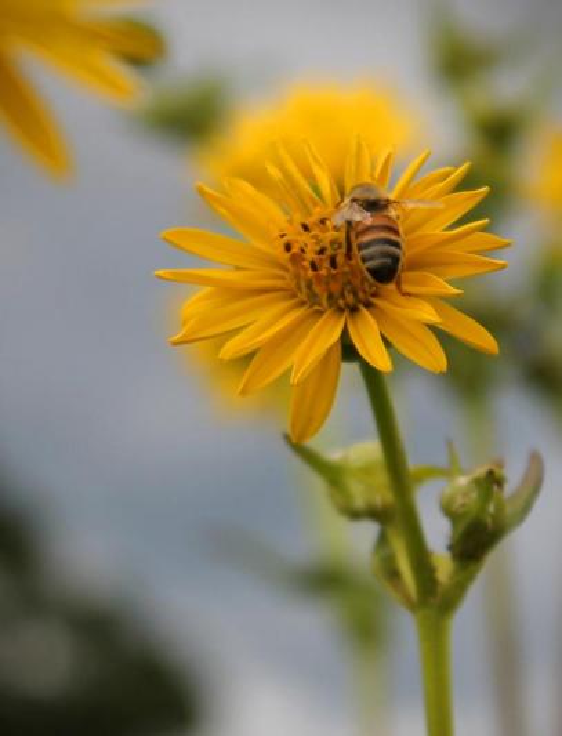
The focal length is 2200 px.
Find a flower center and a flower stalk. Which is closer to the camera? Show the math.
Flower center: at (325, 264), depth ≈ 31.7 cm
Flower stalk: at (402, 495), depth ≈ 28.3 cm
Comparison: 28.3 < 31.7
Answer: flower stalk
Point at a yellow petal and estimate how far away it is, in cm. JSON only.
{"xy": [224, 278], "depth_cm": 28.9}
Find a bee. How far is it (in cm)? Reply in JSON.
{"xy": [376, 229], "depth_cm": 30.4}
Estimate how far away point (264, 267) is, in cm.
29.4
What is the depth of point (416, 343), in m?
0.283
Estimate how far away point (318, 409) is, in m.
0.279
